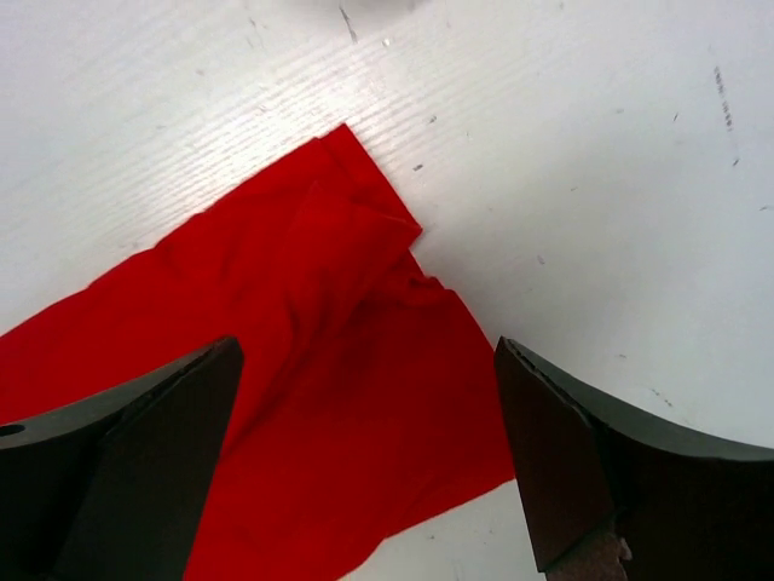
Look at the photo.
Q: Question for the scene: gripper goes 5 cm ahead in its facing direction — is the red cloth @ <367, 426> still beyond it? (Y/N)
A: N.
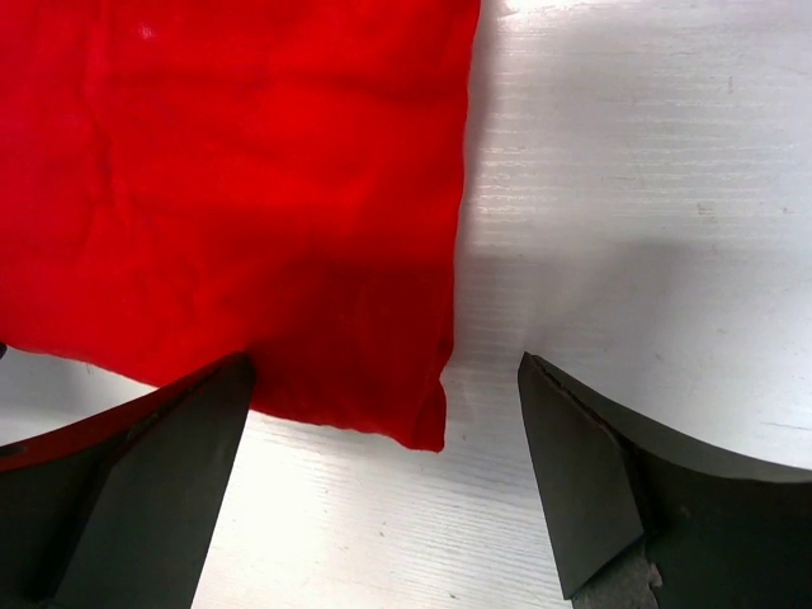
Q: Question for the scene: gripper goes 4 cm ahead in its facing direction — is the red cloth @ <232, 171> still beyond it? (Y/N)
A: N.
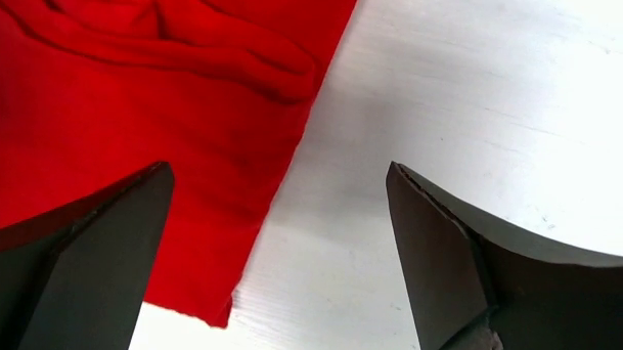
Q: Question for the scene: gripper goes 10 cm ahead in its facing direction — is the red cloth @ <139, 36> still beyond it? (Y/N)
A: N.
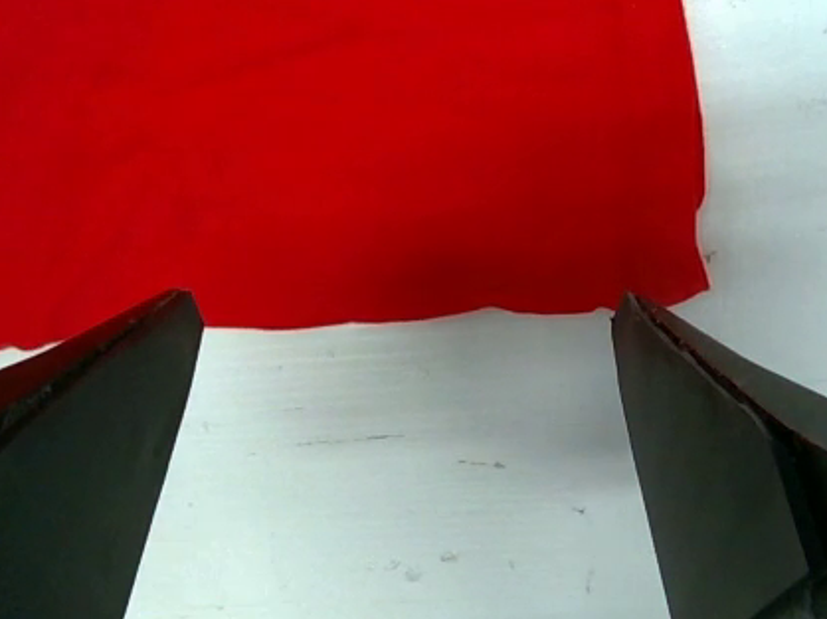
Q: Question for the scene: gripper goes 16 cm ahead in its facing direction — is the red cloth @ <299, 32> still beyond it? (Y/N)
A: N.
